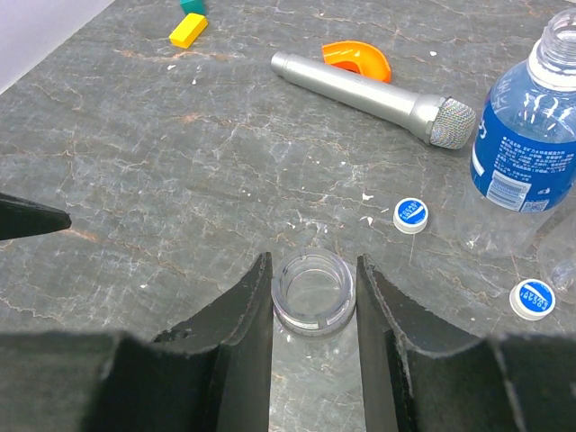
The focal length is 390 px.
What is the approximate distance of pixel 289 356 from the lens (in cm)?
32.0

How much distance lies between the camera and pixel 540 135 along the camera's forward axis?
7.11 inches

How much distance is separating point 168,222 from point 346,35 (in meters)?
0.306

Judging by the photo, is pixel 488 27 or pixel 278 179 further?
pixel 488 27

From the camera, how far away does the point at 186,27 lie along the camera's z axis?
51.7 centimetres

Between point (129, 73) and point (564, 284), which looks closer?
point (564, 284)

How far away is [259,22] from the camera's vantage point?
1.692 ft

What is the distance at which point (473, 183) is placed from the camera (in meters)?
0.251

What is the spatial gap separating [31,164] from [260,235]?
301 mm

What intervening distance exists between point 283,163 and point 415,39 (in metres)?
0.224

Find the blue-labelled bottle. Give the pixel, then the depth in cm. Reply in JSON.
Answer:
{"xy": [541, 134], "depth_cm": 18.0}

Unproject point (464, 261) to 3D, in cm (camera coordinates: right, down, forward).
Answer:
(15.3, 3.9, 32.4)

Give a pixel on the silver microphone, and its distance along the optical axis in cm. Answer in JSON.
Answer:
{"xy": [365, 90], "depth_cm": 38.8}

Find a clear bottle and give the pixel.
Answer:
(313, 305)

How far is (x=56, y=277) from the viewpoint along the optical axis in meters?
0.401

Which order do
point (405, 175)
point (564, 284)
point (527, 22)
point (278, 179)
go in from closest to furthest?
point (564, 284)
point (405, 175)
point (278, 179)
point (527, 22)

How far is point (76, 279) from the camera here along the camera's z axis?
39.5 centimetres

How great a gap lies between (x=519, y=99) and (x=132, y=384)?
20.7 cm

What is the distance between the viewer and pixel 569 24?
15.8 centimetres

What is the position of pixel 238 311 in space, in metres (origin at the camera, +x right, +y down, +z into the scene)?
(-0.011, 0.022, 0.092)
